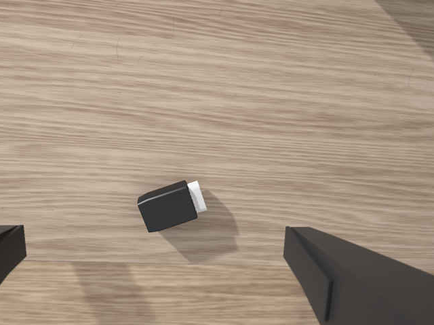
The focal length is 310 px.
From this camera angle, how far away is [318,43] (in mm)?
175

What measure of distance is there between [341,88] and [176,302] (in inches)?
37.31

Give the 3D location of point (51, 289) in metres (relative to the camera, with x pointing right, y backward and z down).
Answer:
(-0.490, -0.895, 0.376)

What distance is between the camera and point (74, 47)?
15.5 centimetres

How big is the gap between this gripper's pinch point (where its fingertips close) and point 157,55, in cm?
9.7

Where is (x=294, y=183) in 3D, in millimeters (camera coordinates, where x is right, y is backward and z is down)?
(47, -195, 13)

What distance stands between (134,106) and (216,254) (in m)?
0.105

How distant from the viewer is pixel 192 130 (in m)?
0.176

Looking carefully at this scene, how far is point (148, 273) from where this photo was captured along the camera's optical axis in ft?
3.065

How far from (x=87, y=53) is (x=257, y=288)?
0.988 m

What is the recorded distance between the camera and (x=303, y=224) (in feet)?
0.671

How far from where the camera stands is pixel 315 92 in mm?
182

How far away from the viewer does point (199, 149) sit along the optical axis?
0.590 ft

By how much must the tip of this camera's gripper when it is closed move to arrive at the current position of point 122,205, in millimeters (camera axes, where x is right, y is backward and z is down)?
(-32, -63, -5)

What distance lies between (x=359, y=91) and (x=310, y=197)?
6.8cm

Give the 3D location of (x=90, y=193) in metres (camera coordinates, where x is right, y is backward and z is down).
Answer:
(-0.073, -0.176, 0.018)

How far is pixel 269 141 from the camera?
0.186 metres

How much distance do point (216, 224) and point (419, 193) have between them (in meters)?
0.133

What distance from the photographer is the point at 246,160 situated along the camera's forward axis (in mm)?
186

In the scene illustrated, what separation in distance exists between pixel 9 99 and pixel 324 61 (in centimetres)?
17.0
